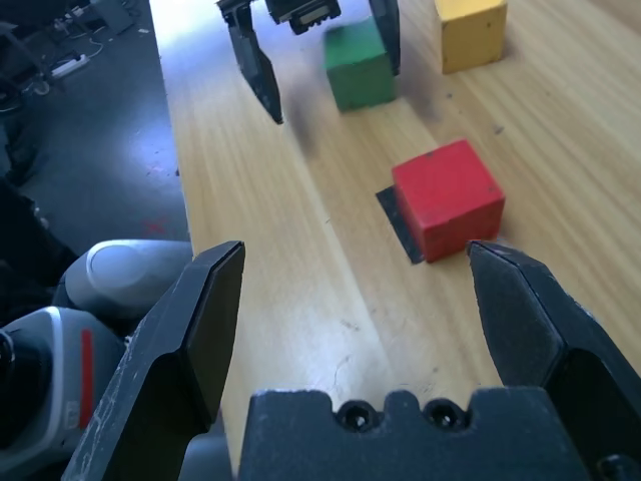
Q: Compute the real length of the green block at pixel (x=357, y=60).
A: roughly 5.7cm
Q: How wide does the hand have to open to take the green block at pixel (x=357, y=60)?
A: roughly 4.0cm
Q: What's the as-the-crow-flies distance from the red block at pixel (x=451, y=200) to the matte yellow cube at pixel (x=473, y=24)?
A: roughly 13.9cm
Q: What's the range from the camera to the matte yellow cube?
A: roughly 24.9cm
